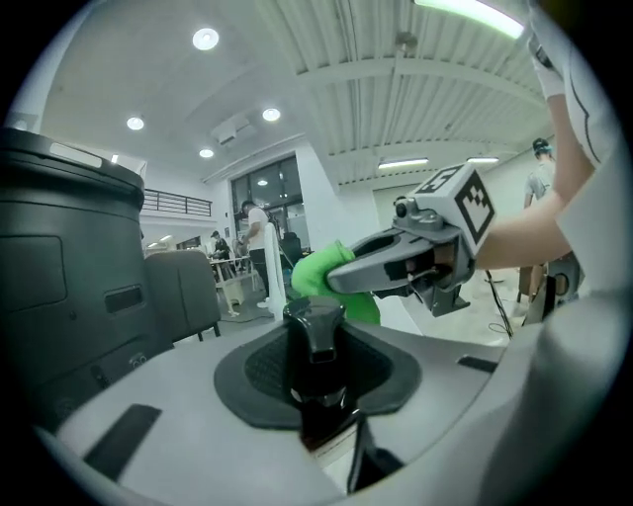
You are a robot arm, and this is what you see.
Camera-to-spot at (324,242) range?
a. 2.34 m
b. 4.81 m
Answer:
b
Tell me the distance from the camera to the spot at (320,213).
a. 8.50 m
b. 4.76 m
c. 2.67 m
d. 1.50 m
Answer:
b
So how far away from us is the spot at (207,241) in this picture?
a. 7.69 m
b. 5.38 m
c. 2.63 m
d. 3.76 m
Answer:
b
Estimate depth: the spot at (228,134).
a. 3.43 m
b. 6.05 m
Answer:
a
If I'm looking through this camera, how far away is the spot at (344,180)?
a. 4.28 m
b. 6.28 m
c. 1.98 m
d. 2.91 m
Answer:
a
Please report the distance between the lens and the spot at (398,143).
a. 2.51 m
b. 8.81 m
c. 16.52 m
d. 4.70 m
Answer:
a
